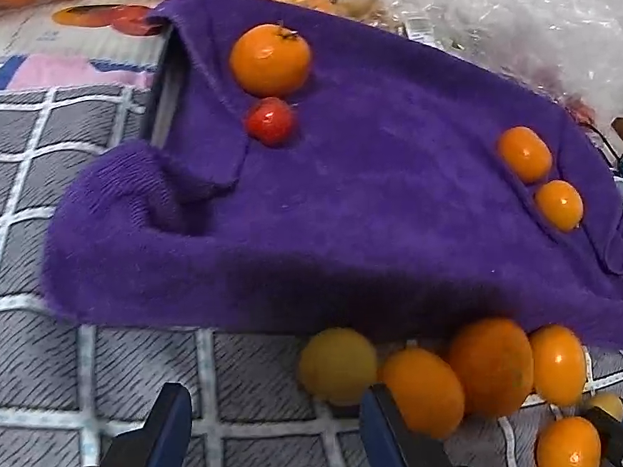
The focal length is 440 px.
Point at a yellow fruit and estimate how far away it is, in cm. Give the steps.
Position in the image: (337, 368)
Edges: (314, 396), (362, 336)
Apparent span = sqrt((362 - 314)**2 + (396 - 336)**2) = 77 px
Actual span ~ 2.6 cm
Depth = focal length * actual span / apparent span = 440 * 2.6 / 77 = 14.9 cm
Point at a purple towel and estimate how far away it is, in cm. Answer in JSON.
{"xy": [392, 223], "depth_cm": 20.4}
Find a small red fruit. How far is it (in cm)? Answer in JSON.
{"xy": [269, 123], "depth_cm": 19.5}
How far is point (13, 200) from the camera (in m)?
0.16
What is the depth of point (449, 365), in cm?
14.9
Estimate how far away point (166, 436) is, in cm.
9.0
